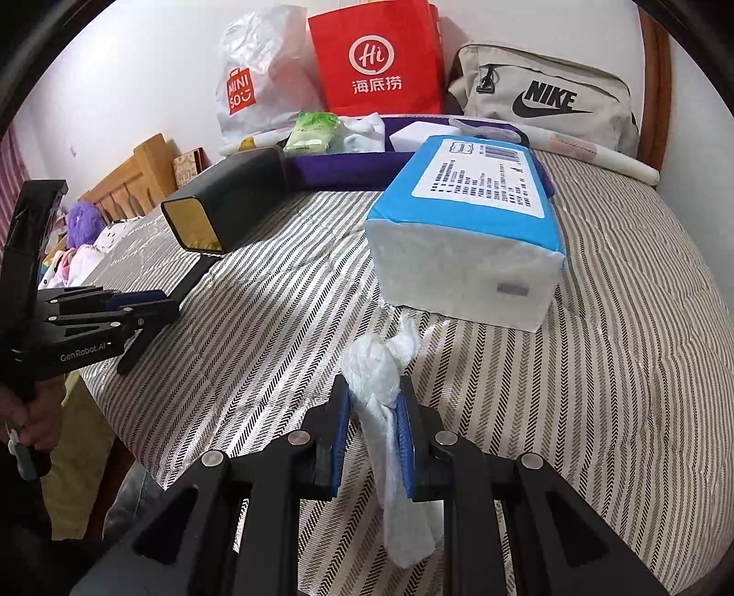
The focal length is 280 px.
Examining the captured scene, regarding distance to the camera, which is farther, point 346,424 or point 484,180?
point 484,180

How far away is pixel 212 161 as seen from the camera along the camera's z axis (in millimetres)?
746

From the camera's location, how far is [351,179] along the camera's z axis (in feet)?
0.856

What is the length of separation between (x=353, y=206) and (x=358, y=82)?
36.9cm

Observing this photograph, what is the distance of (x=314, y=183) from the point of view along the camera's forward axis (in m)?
0.275

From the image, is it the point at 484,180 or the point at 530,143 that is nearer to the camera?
the point at 484,180

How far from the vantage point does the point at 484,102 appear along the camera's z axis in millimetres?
346

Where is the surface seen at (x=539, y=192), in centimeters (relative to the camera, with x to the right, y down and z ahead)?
(8.8, -6.3, 12.0)

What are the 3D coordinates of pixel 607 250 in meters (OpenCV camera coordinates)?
(0.198, -0.052, 0.173)

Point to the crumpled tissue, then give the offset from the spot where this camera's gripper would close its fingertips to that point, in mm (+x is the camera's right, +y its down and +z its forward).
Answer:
(380, 367), offset (2, -16, -25)

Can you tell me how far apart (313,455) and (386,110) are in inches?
21.98

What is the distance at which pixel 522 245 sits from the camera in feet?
0.324

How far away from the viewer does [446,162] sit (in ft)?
0.494

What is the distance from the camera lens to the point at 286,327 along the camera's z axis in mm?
161

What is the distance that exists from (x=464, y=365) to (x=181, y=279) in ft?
0.802

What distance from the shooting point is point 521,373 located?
0.122 metres

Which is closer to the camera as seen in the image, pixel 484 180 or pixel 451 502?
pixel 451 502

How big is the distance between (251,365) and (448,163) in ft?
0.544
